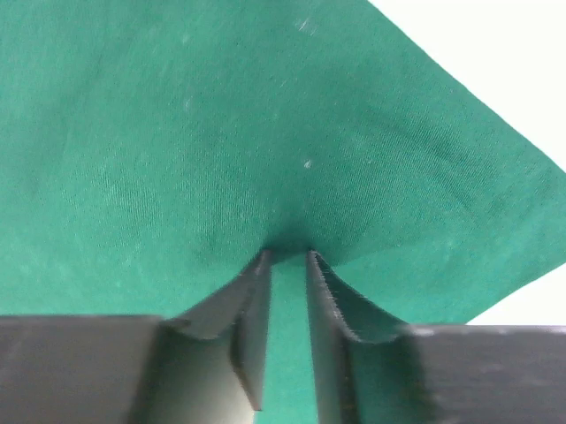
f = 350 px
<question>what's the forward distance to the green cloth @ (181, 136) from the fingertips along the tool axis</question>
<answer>1.7cm</answer>
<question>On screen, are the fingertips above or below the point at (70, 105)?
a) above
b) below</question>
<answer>b)</answer>
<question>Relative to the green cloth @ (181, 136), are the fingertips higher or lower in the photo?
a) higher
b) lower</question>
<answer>b)</answer>
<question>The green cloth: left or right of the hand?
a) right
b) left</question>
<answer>b)</answer>
